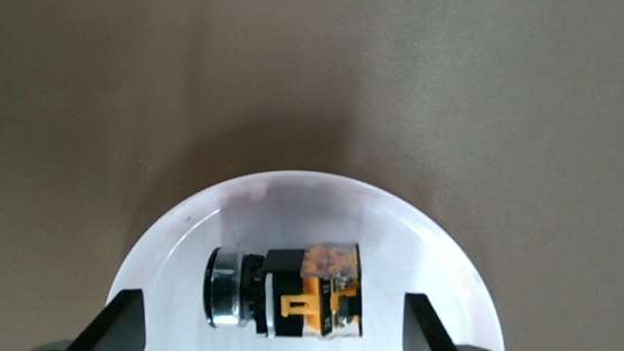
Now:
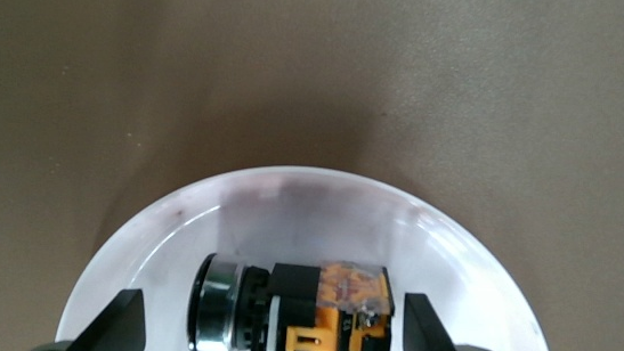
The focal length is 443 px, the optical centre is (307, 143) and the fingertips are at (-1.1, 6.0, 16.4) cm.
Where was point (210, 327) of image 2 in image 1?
[222, 303]
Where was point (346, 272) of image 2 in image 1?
[326, 251]
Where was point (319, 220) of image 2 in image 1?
[302, 212]
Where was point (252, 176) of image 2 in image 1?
[243, 182]
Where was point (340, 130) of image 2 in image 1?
[312, 138]
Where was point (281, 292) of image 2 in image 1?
[273, 270]
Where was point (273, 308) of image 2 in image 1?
[267, 283]
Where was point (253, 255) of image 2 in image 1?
[251, 245]
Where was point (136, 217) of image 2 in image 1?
[154, 225]
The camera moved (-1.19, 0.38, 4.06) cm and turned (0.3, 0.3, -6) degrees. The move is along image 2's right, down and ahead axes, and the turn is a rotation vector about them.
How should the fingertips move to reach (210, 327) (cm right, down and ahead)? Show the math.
Same point in image 1: (222, 303)
Lens distortion: small
With the camera's turn undone = (222, 303) rotated by (-0.3, -0.3, 6) degrees = (203, 296)
Shift in y = 296 − 327 = -31 px
Pixels from centre = 296 − 143 = 153 px
Depth = (focal length × move down − pixels from centre × move ahead) ÷ shift = (443 × 0.38 − 153 × 4.06) ÷ (-31) = (168.34 − 621.18) ÷ (-31) = -452.84 ÷ (-31) = 14.6 cm
Right of the camera = (x − centre x) × depth ÷ focal length = (210 − 307) × 14.6 ÷ 443 = -3.2 cm
Down from the camera = (y − centre y) × depth ÷ focal length = (327 − 143) × 14.6 ÷ 443 = 6.1 cm
From the fingertips = (right, down, depth) − fingertips = (-3.2, 6.1, 14.6) − (-1.1, 6.0, 16.4) = (-2.1, 0.1, -1.8) cm
Between the fingers? maybe
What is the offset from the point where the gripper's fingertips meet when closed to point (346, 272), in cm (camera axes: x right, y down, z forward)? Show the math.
Same point in image 1: (326, 251)
Lens distortion: small
With the camera's turn undone = (326, 251) rotated by (-0.3, -0.3, 6) degrees = (312, 255)
Shift in x = 312 − 346 = -34 px
Pixels from centre = 312 − 307 = 5 px
Depth = (focal length × move right − pixels from centre × move ahead) ÷ shift = (443 × (-1.19) − 5 × 4.06) ÷ (-34) = (-527.17 − 20.3) ÷ (-34) = -547.47 ÷ (-34) = 16.1 cm
Right of the camera = (x − centre x) × depth ÷ focal length = (346 − 307) × 16.1 ÷ 443 = 1.4 cm
Down from the camera = (y − centre y) × depth ÷ focal length = (272 − 143) × 16.1 ÷ 443 = 4.7 cm
From the fingertips = (right, down, depth) − fingertips = (1.4, 4.7, 16.1) − (-1.1, 6.0, 16.4) = (2.5, -1.3, -0.3) cm
Between the fingers? maybe
